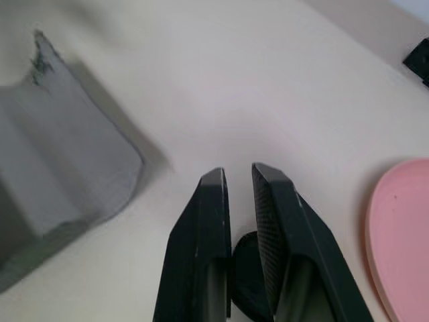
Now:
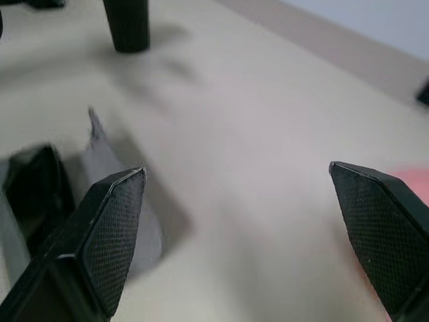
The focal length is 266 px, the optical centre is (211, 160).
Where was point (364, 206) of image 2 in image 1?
on the gripper
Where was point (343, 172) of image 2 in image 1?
on the gripper
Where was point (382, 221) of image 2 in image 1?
on the gripper
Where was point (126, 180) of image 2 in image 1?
on the gripper
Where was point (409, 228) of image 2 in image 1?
on the gripper
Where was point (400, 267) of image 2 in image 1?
on the gripper
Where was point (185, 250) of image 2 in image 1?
hidden
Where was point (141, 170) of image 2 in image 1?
on the gripper
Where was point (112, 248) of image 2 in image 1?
on the gripper
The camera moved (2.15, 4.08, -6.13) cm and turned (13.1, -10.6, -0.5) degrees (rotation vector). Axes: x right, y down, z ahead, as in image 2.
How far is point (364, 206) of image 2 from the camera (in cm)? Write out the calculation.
In image 1: it moves with the camera, so can't triangulate
Depth by eye ≈ 7.8 cm
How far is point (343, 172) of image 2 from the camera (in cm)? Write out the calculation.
In image 1: it moves with the camera, so can't triangulate
Depth by eye ≈ 9.2 cm
